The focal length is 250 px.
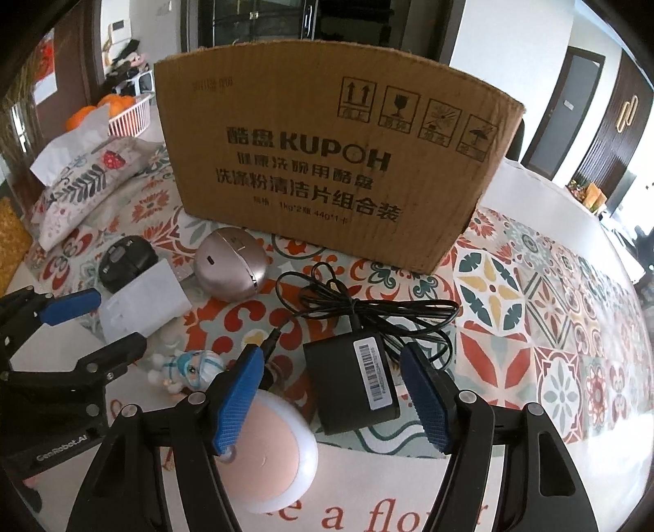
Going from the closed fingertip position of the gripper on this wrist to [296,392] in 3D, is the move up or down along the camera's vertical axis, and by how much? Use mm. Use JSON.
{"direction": "down", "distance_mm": 30}

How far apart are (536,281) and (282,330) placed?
27.5cm

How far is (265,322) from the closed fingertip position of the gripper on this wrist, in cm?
5.9

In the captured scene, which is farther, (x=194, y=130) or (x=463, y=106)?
(x=194, y=130)

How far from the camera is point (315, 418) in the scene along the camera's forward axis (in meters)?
0.133

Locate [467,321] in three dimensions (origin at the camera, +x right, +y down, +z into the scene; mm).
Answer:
(110, 32, 180)

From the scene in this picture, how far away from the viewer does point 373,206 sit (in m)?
0.153

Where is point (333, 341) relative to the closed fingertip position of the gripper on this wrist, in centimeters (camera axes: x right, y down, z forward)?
(0.0, -0.5, 0.1)

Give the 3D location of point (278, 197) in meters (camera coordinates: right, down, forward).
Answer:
(-0.036, -0.058, 0.166)

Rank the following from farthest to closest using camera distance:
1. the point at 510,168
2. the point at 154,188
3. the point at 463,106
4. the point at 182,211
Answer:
1. the point at 510,168
2. the point at 154,188
3. the point at 182,211
4. the point at 463,106

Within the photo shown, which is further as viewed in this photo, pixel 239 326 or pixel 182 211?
pixel 182 211

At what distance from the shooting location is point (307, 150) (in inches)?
5.14

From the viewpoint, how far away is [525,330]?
0.590 ft

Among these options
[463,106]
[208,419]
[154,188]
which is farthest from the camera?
[154,188]

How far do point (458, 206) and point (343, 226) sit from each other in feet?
0.262

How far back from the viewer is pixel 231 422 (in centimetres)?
7.2

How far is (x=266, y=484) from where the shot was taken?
0.084 meters

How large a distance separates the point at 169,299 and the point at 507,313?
0.277 meters

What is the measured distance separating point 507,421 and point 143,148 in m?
0.438

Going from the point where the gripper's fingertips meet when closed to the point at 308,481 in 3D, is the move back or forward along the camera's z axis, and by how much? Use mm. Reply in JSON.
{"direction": "back", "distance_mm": 34}

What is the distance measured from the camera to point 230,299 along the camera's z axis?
0.520 ft

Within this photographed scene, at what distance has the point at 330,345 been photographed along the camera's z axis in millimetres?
128

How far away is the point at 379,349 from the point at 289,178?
116 mm

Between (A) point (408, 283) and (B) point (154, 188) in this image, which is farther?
(B) point (154, 188)

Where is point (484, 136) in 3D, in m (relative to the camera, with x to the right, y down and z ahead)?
(0.078, -0.073, 0.094)

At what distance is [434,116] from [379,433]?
0.579 ft

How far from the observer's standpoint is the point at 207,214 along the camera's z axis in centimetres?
19.7
